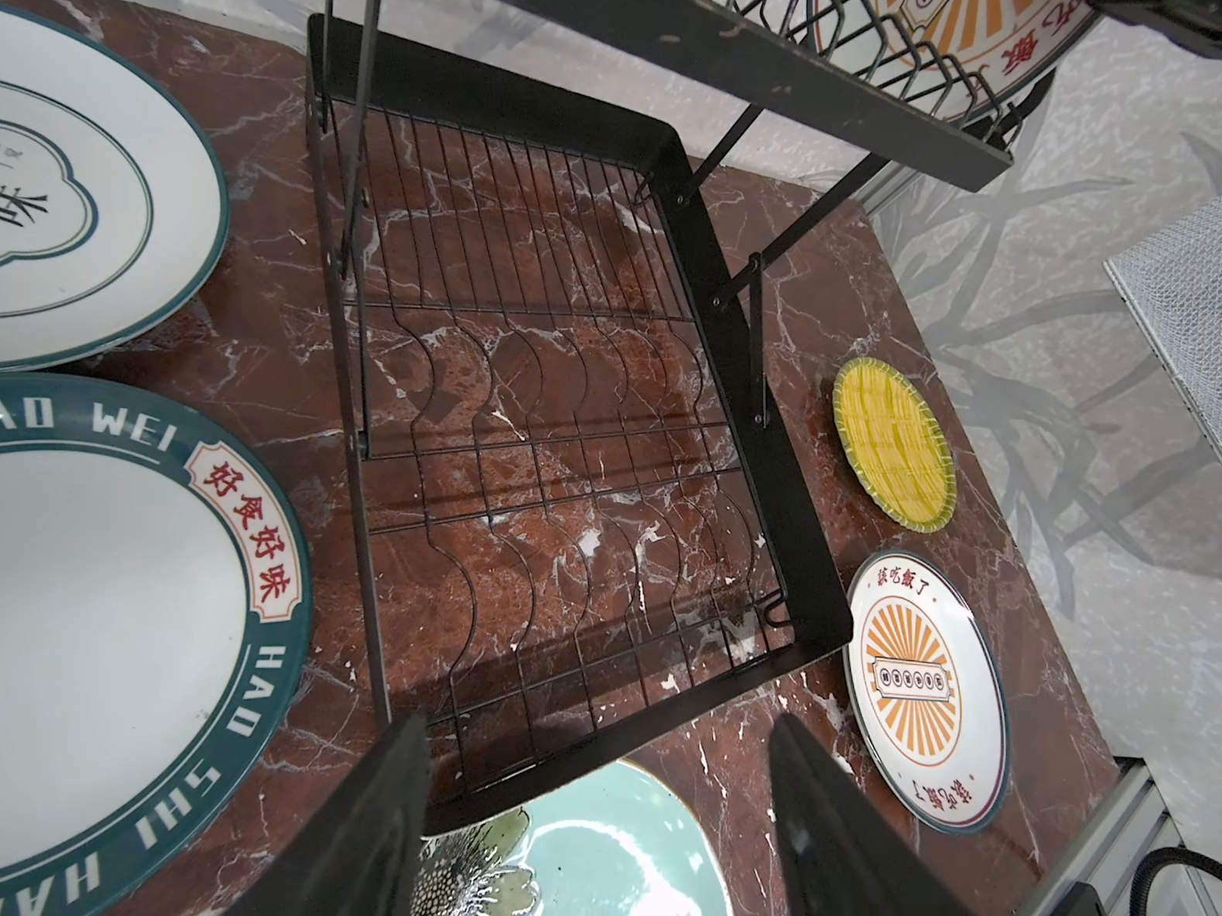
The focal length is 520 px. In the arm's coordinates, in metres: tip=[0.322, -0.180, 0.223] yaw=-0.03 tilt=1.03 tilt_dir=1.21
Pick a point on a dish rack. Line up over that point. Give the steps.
Dish rack: at (788, 510)
Where the gripper would land: (401, 739)
Error right in the picture: about 0.237 m
Error up in the picture: about 0.139 m
Picture right, in the arm's axes = (cos(yaw), sin(yaw)) = (cos(-0.03), sin(-0.03)) = (1.000, -0.030)
Picture up, in the arm's axes = (-sin(yaw), cos(yaw)) = (0.030, 1.000)
Move = error right * picture right + error up * picture up = 0.237 * (1.000, -0.030) + 0.139 * (0.030, 1.000) = (0.241, 0.132) m
Goal = tip + move = (0.322, -0.180) + (0.241, 0.132) = (0.563, -0.048) m
Distance to move = sqrt(0.241^2 + 0.132^2) = 0.275 m
Lined up to begin with (within 0.02 m)? 0.275 >= 0.02, so no
